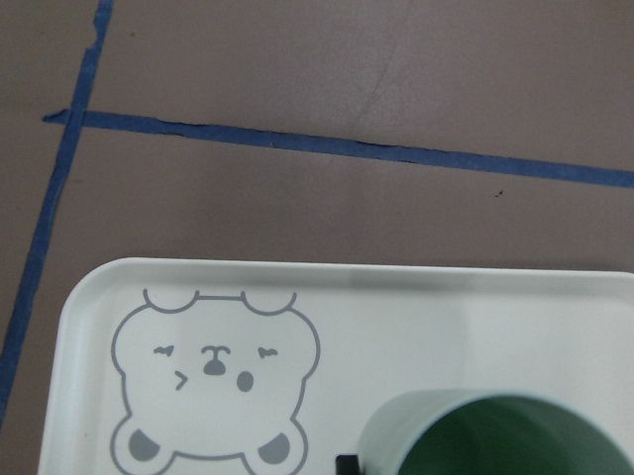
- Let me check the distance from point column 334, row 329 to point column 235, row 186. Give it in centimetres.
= 9.3
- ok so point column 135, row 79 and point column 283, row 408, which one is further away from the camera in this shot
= point column 135, row 79
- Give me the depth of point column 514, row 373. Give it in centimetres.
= 22.8
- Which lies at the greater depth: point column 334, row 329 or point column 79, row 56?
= point column 79, row 56
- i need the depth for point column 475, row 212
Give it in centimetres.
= 24.9
